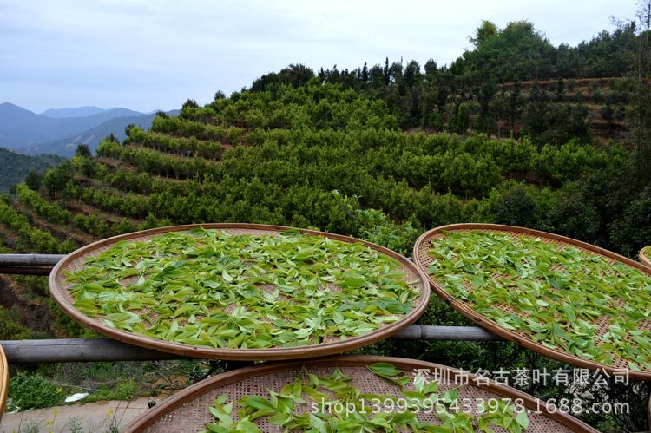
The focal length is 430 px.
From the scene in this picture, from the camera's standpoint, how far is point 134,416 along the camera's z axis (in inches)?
86.5

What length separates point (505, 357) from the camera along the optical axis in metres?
1.89

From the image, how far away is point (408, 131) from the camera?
343 inches

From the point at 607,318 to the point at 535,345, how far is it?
407mm

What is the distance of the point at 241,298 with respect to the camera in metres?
1.38

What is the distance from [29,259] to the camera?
1.80 metres

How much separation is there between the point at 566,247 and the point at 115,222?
369 inches

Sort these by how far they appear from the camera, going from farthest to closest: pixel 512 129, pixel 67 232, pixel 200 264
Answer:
pixel 67 232
pixel 512 129
pixel 200 264

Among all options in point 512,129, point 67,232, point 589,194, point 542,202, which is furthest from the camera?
point 67,232

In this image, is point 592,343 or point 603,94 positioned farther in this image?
point 603,94

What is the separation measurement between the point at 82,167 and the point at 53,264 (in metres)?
10.8

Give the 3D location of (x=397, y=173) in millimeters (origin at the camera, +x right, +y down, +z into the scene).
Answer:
(1192, -714, 7082)

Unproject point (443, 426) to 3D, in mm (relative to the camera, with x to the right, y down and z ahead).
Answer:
(282, 500, 1024)

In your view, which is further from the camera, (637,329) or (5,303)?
(5,303)

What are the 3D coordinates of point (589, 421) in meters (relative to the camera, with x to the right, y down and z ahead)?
(1.08, 0.84, 1.76)

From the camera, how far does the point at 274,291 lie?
1419 mm

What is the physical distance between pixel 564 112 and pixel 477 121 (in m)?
1.40

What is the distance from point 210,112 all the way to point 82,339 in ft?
34.1

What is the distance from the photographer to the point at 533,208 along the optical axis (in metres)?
4.61

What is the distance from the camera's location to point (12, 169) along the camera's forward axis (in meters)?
20.7

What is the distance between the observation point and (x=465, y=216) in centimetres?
577

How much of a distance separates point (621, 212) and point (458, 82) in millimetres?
5583

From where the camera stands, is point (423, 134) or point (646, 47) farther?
point (423, 134)
